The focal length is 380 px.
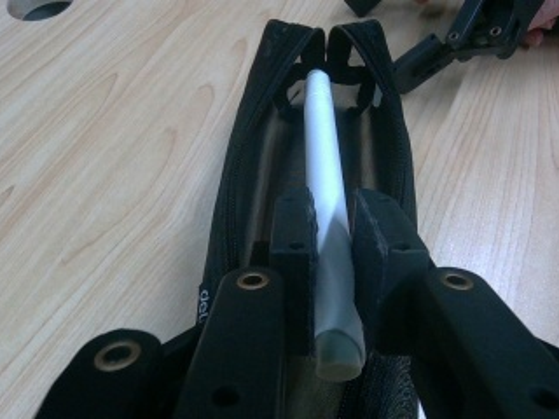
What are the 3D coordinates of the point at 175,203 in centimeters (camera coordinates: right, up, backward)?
(-5.7, 0.3, -21.3)

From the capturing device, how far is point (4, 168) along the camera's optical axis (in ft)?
0.75

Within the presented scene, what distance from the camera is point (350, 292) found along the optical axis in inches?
3.71

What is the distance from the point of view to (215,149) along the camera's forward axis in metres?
0.23

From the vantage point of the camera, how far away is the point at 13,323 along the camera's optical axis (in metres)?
0.19

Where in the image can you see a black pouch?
[245, 187]

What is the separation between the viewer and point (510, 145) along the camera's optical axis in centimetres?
22.5

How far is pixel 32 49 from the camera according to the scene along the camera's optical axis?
0.28 metres

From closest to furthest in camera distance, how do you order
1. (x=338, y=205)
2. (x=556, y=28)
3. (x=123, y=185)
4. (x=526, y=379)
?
(x=526, y=379) → (x=338, y=205) → (x=123, y=185) → (x=556, y=28)

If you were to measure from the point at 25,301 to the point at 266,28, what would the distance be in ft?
0.59

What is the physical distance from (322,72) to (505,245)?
136 millimetres

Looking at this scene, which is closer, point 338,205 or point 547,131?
point 338,205

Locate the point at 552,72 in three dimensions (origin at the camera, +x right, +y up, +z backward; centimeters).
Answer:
(19.0, 9.5, -25.3)

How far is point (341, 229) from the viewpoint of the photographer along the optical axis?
0.369 ft

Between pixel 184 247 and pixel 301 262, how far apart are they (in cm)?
13.4

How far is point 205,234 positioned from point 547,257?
18.1 cm

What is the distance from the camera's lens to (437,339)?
6.4cm

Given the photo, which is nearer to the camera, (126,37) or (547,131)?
(547,131)

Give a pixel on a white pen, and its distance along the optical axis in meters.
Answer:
(327, 187), 0.130 meters
